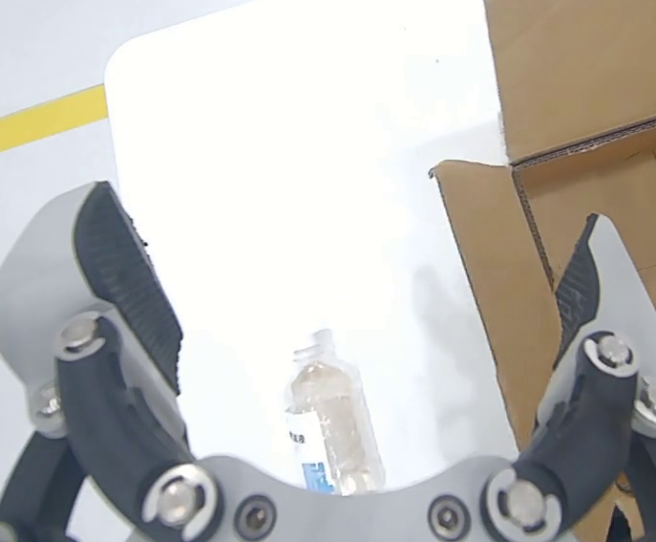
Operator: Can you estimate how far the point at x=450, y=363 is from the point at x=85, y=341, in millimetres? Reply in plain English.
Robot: Measured point to point, the point at x=85, y=341 and the point at x=450, y=363 are 406 millimetres apart.
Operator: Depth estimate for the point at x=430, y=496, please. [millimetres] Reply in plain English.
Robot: The distance between the lens and the point at x=430, y=496 is 65 millimetres.
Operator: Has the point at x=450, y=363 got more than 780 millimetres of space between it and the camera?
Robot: No
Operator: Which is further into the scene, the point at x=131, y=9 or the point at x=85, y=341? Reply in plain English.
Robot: Comparing the point at x=85, y=341 and the point at x=131, y=9, the more distant object is the point at x=131, y=9.
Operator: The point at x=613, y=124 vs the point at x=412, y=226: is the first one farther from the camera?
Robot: No
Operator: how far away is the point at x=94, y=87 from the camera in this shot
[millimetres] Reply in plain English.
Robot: Looking through the camera, the point at x=94, y=87 is about 1222 millimetres away.
